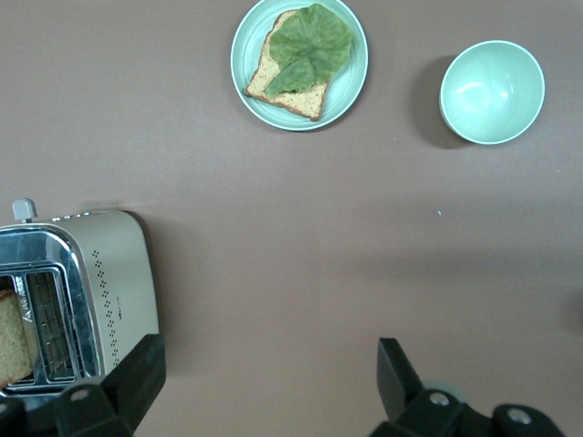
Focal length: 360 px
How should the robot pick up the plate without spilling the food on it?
Grip the rim and keep it level.
Camera distance of the surface at x=153, y=359?
Approx. 13.9 centimeters.
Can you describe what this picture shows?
A robot gripper is over a plain grey-brown surface holding a toaster with bread in it, a plate with a slice of bread topped by a green leaf, and an empty mint-green bowl.
what depth is the toaster at x=76, y=300 at
Approx. 42.8 centimeters.
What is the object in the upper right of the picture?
It is an empty mint-green bowl.
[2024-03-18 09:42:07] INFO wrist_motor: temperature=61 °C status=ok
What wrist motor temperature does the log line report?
The log line reports a wrist motor temperature of 61 °C.
